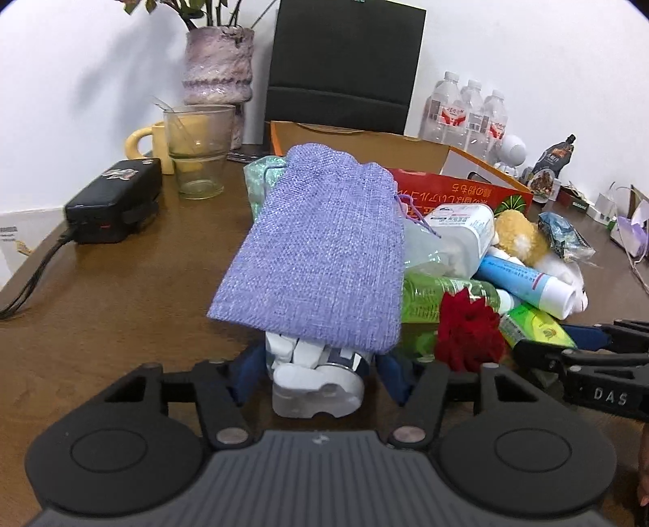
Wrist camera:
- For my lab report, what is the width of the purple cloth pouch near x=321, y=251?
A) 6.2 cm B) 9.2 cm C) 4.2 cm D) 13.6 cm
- B
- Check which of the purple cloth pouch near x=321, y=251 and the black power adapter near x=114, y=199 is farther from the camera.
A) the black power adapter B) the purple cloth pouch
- A
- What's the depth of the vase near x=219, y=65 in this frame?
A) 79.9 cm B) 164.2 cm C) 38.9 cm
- C
